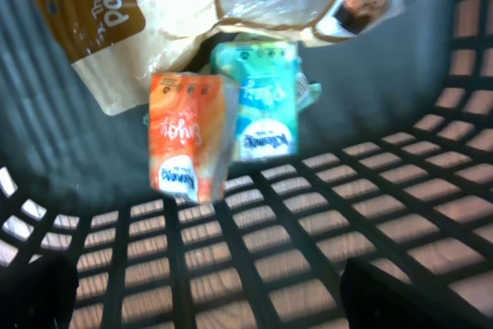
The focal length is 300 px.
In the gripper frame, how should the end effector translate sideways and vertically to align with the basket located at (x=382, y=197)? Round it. 4 inches to the right and 1 inch down
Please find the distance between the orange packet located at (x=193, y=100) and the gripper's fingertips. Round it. 4 inches
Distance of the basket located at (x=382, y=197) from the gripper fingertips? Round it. 6 inches
